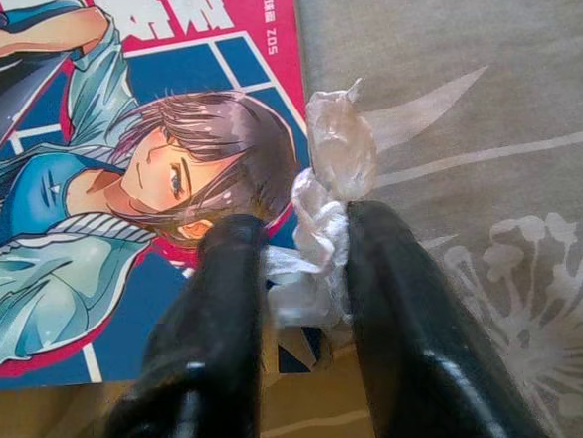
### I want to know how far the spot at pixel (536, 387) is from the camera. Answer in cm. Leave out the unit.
10.7

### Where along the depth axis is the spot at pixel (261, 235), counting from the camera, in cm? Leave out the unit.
9.8

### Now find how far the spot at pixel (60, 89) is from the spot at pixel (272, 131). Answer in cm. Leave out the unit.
6.8

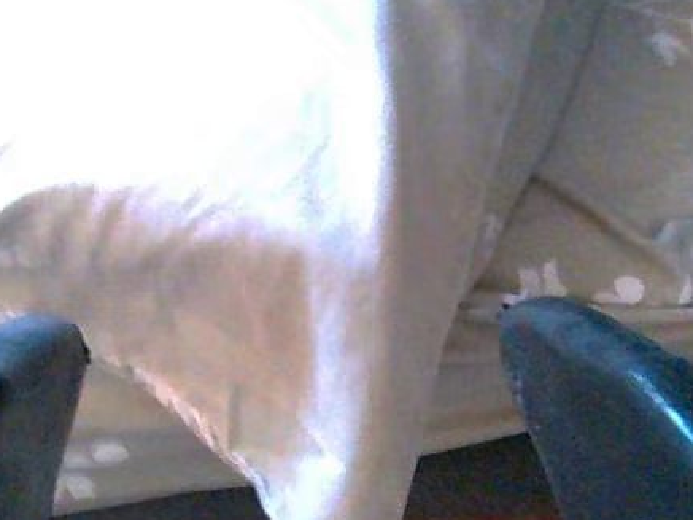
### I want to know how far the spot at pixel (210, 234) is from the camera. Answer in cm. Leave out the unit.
22.1

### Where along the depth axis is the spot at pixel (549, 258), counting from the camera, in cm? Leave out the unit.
33.0

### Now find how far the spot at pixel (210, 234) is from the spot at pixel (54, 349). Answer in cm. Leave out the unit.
13.8

